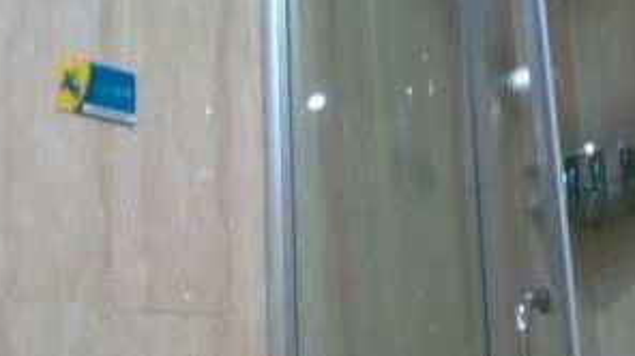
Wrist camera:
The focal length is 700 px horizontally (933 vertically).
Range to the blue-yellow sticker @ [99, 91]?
Around 102.3 cm.

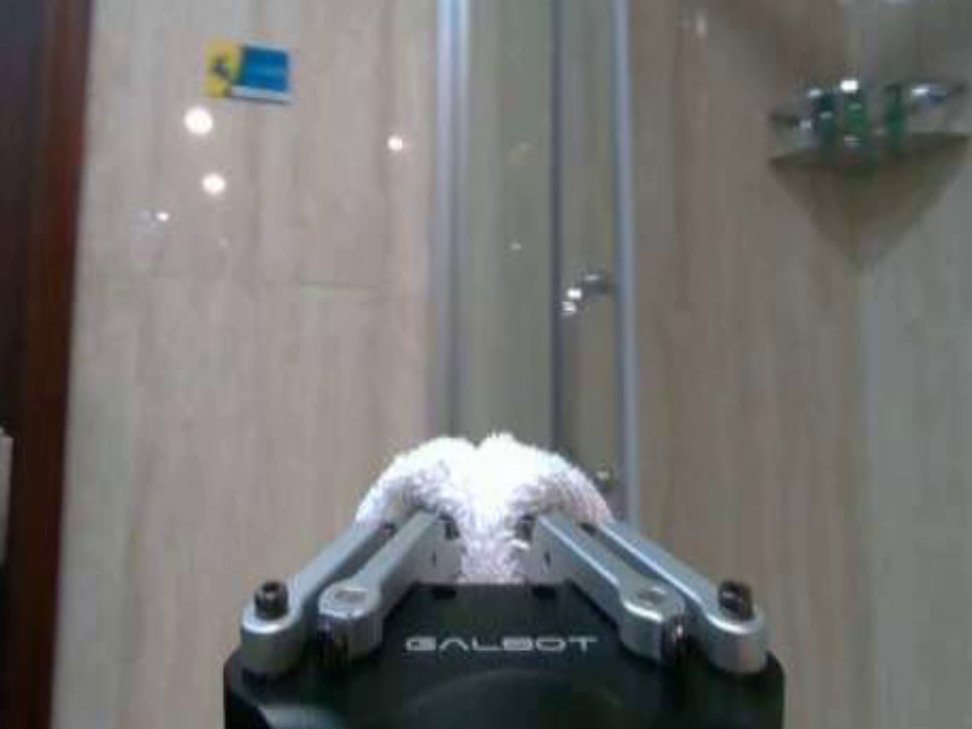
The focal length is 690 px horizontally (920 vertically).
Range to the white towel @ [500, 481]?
Around 18.3 cm.

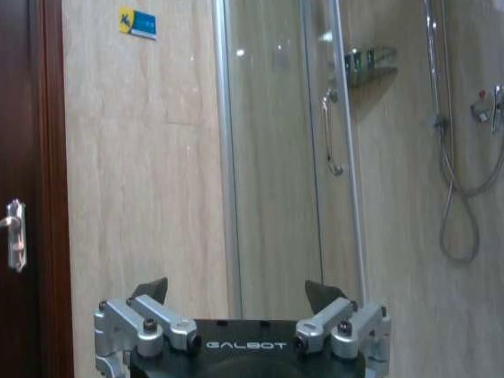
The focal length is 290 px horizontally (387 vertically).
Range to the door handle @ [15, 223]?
Around 78.6 cm.

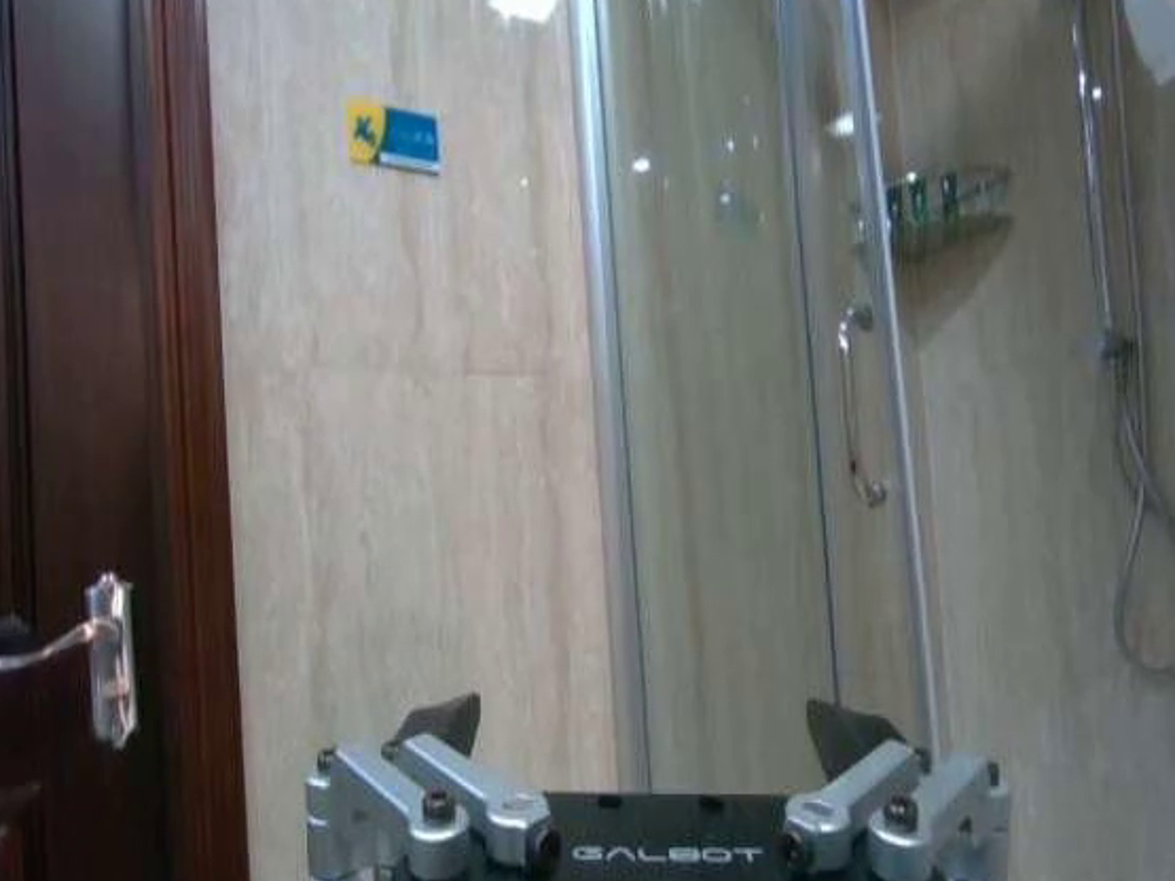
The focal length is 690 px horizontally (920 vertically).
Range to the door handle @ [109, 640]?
Around 77.9 cm.

